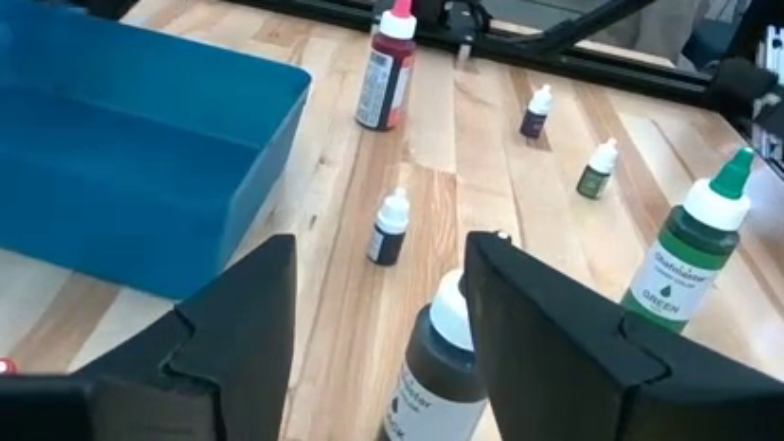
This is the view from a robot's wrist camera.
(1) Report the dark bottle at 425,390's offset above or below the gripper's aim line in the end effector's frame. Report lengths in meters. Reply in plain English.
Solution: In gripper coordinates, the vertical correction needed to align with the dark bottle at 425,390 is 0.098 meters down.
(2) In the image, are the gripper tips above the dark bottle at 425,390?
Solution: Yes.
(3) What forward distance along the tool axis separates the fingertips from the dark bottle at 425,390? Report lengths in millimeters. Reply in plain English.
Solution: The fingertips would draw even with the dark bottle at 425,390 after a forward move of 81 millimeters.
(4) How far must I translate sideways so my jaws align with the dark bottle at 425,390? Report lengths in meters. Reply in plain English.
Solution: The sideways correction needed to align the end effector with the dark bottle at 425,390 is 0.024 meters right.
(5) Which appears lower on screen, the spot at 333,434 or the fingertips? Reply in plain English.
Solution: The spot at 333,434 is lower in the frame.
